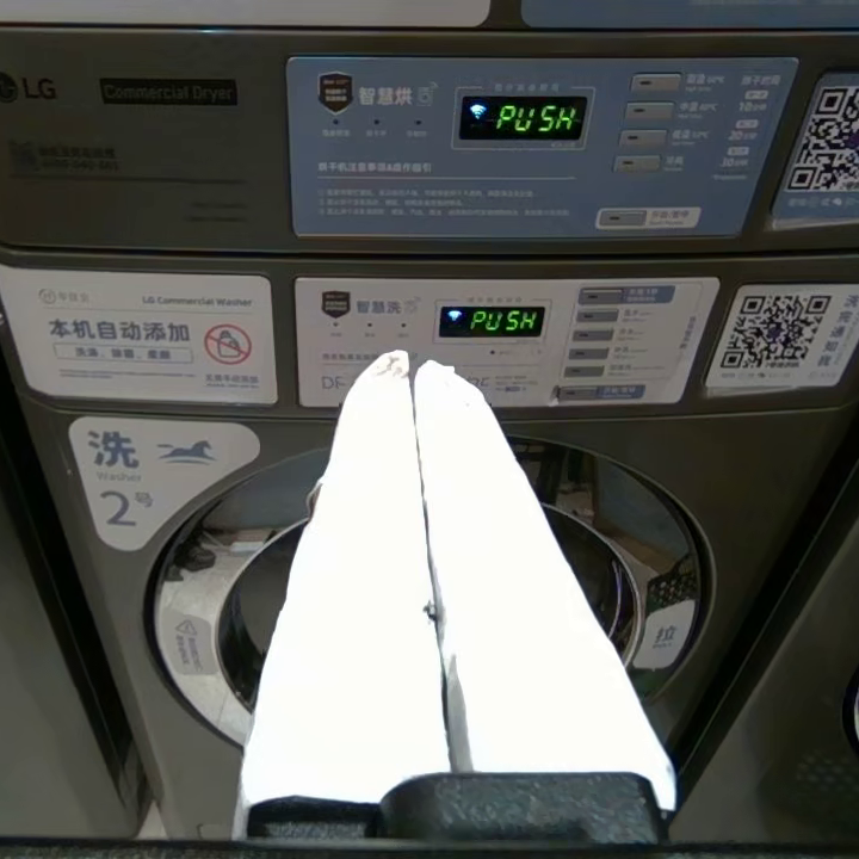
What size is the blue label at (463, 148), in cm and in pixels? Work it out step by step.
Physical size ≈ 27.8 cm
Endpoints: (290, 148), (768, 148)
Size in pixels = 768 - 290 = 478 px
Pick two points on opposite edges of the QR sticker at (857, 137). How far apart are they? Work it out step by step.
Physical size ≈ 6.3 cm
Endpoints: (856, 191), (858, 86)
Size in pixels = √((858 - 856)² + (191 - 86)²) = 105 px
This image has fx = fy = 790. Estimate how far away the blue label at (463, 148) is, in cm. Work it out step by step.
Distance = focal length × physical size / size in pixels = 790 × 27.8 / 478 = 45.9 cm
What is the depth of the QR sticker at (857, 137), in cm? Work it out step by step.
Distance = focal length × physical size / size in pixels = 790 × 6.3 / 105 = 47.4 cm
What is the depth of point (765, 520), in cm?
68.0
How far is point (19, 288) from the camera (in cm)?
52.7
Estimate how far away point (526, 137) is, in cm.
45.2
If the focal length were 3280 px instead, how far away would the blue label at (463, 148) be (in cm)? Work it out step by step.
Distance = focal length × physical size / size in pixels = 3280 × 27.8 / 478 = 190.8 cm
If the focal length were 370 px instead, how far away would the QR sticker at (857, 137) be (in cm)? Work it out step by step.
Distance = focal length × physical size / size in pixels = 370 × 6.3 / 105 = 22.2 cm
